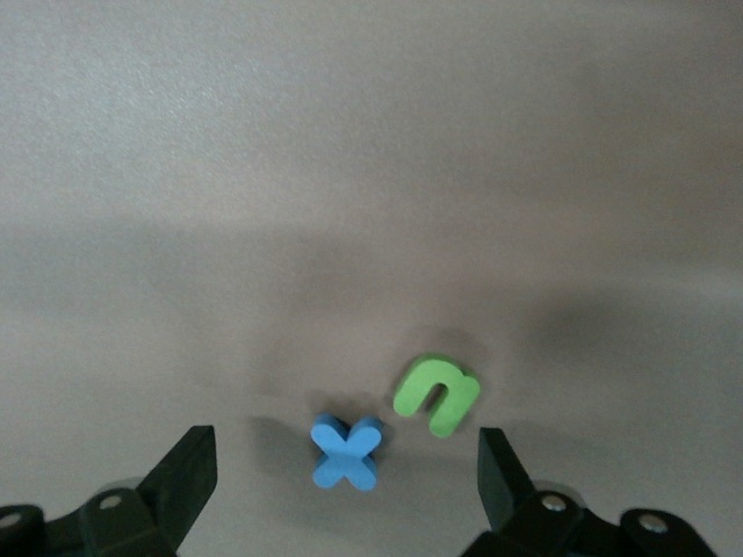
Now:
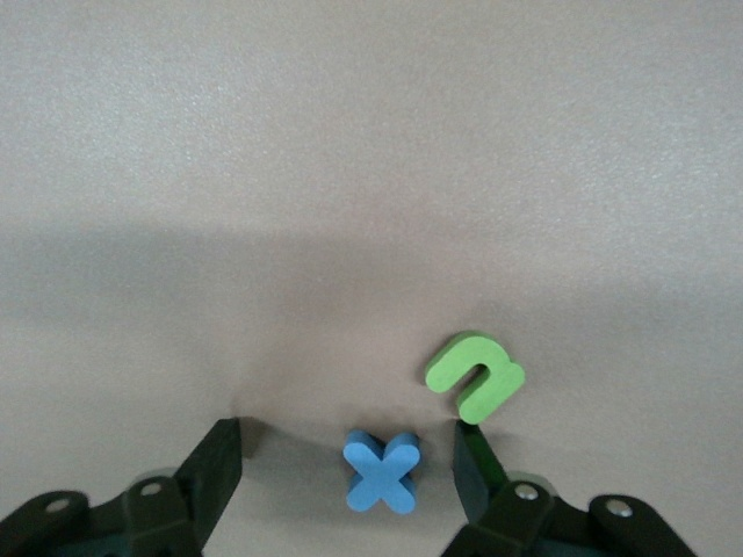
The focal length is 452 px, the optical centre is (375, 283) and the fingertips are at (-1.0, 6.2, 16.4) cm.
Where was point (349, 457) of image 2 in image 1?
[316, 438]
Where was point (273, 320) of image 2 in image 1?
[249, 311]
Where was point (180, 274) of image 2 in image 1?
[162, 265]
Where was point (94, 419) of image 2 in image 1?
[77, 399]
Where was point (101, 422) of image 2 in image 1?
[84, 403]
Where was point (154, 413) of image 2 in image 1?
[135, 395]
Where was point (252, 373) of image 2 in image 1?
[228, 359]
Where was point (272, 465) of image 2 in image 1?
[245, 446]
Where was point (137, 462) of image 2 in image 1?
[117, 441]
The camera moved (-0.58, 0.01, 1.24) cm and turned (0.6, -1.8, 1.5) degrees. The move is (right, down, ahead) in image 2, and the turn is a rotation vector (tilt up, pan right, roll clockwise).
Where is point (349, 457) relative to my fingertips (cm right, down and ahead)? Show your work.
In image 1: (316, 438)
Lens distortion: small
With the camera's turn undone = (316, 438) rotated by (-0.6, 1.8, -1.5) degrees = (334, 444)
Shift in x = 334 - 349 = -15 px
Pixels from centre = 334 - 375 = -41 px
Depth = (focal length * move right - pixels from centre * move ahead) / shift = (452 * (-0.58) - (-41) * 1.24) / (-15) = (-262.16 - (-50.84)) / (-15) = -211.32 / (-15) = 14.1 cm
Right of the camera = (x - centre x) * depth / focal length = (349 - 375) * 14.1 / 452 = -0.8 cm
Down from the camera = (y - centre y) * depth / focal length = (457 - 283) * 14.1 / 452 = 5.4 cm
Offset = (right, down, depth) - fingertips = (-0.8, 5.4, 14.1) - (-1.0, 6.2, 16.4) = (0.2, -0.8, -2.3) cm
Would the fingertips close on that exact spot? yes
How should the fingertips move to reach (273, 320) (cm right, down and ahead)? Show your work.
In image 1: (249, 311)
Lens distortion: small
With the camera's turn undone = (249, 311) rotated by (-0.6, 1.8, -1.5) degrees = (265, 319)
Shift in x = 265 - 273 = -8 px, too small to triangulate
Estimated depth: about 14.5 cm
Right of the camera = (x - centre x) * depth / focal length = (273 - 375) * 14.5 / 452 = -3.3 cm
Down from the camera = (y - centre y) * depth / focal length = (320 - 283) * 14.5 / 452 = 1.2 cm
Offset = (right, down, depth) - fingertips = (-3.3, 1.2, 14.5) - (-1.0, 6.2, 16.4) = (-2.3, -5.0, -1.9) cm
Would the fingertips close on that exact spot? no
